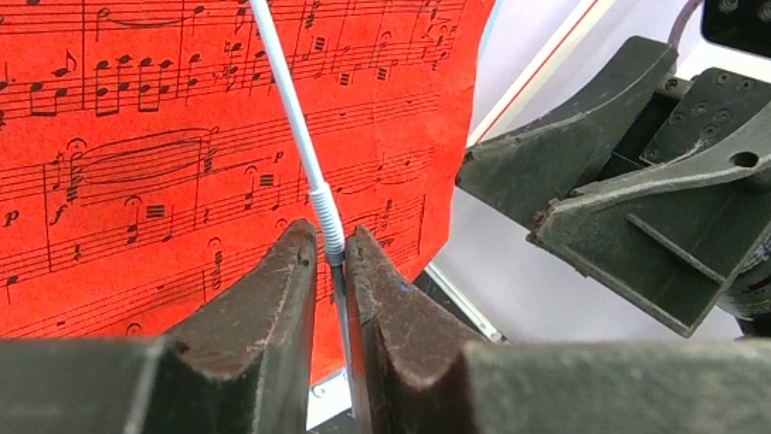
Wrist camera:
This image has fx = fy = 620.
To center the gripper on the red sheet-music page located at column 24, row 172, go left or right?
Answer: The answer is left.
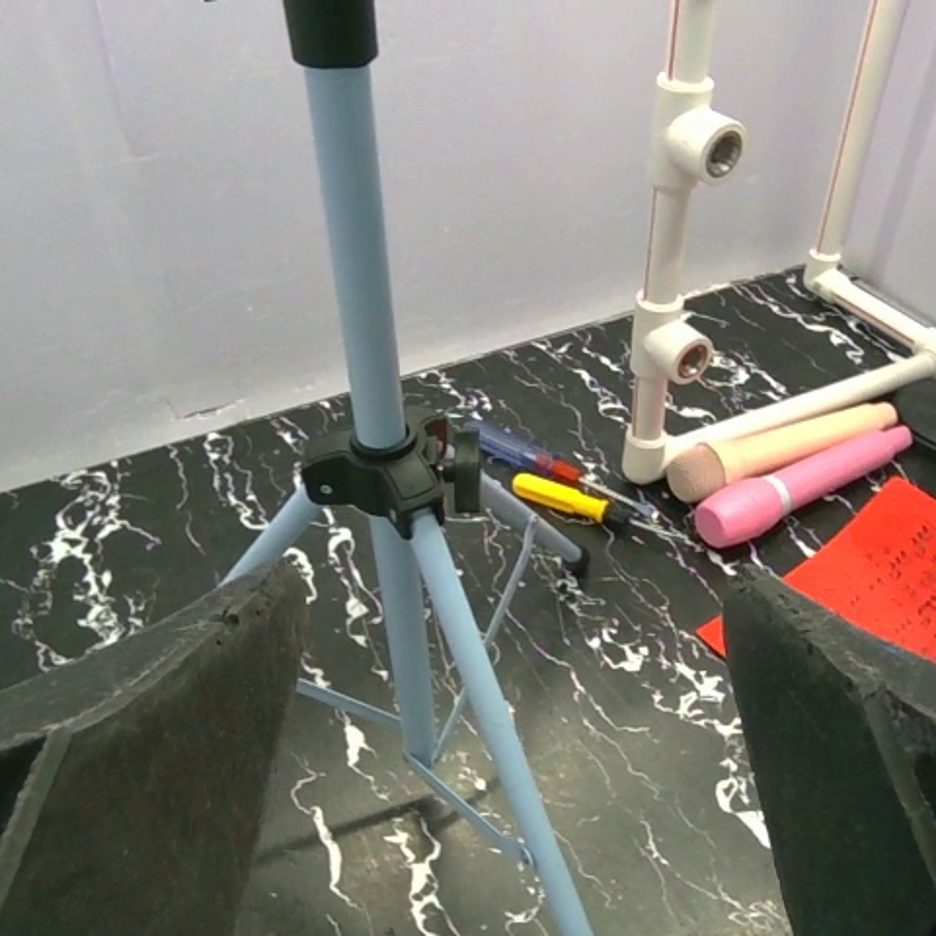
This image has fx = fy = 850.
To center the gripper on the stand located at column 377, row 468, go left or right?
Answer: The answer is left.
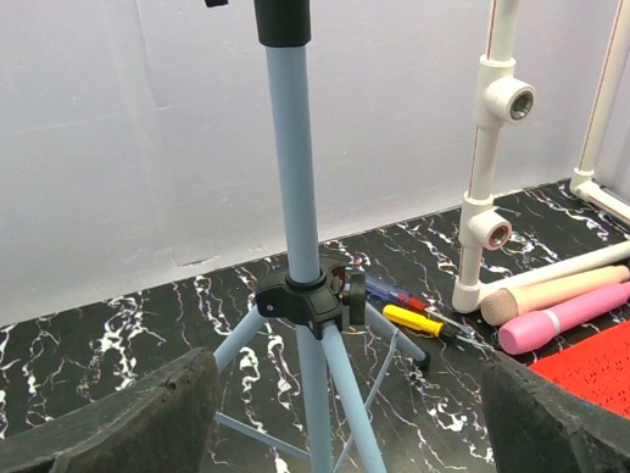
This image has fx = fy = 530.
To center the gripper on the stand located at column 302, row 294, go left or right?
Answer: The answer is left.
